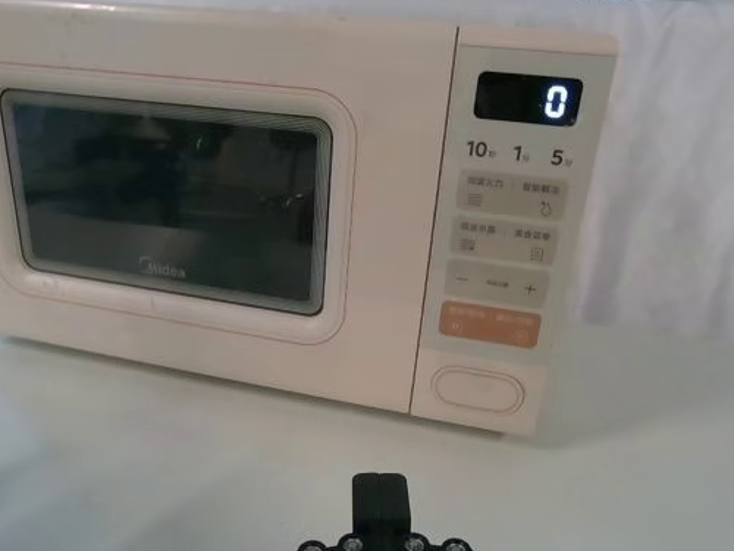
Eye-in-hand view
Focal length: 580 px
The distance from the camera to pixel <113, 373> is 42.0 centimetres.
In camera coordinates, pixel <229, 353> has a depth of 40.2 centimetres.
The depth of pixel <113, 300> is 40.5 centimetres.
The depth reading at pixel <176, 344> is 40.8 centimetres.
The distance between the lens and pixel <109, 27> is 33.2 centimetres.
